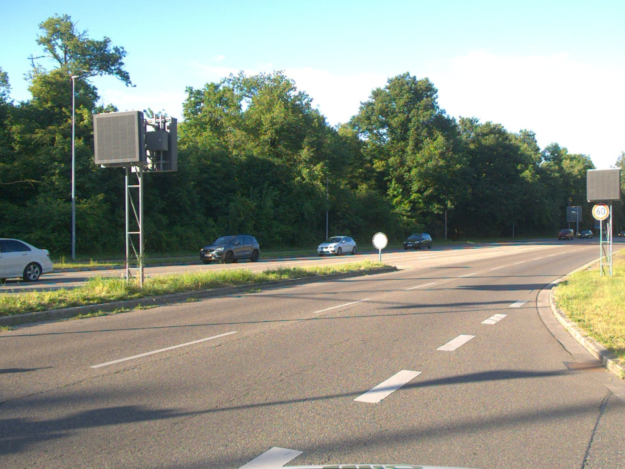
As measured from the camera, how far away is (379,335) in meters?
9.58

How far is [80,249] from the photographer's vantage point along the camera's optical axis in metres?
38.7

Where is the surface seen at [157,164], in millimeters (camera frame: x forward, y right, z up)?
(14559, -3536, 1528)

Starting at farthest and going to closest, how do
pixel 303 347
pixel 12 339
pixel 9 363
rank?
1. pixel 12 339
2. pixel 303 347
3. pixel 9 363

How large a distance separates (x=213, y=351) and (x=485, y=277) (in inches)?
607

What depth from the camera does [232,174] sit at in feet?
183

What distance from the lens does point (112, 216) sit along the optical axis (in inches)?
1681

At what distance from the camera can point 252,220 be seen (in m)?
52.9

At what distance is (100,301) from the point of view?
1244 cm

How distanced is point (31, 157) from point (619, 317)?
40.5m

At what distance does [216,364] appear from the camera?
748cm

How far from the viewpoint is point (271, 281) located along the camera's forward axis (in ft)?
58.7

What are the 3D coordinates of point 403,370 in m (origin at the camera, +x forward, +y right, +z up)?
(7.22, 1.04, -1.49)

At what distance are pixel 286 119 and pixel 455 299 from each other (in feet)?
166

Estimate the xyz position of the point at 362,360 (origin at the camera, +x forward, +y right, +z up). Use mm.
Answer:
(7726, 612, -1467)

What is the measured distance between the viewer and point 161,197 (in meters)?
48.5

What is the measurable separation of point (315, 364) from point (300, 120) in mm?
52580

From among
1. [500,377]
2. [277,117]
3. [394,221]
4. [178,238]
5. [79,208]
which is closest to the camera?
[500,377]

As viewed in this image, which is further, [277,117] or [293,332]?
[277,117]

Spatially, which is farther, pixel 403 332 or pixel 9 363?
pixel 403 332

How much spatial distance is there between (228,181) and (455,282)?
125 feet

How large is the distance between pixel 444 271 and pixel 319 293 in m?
10.8
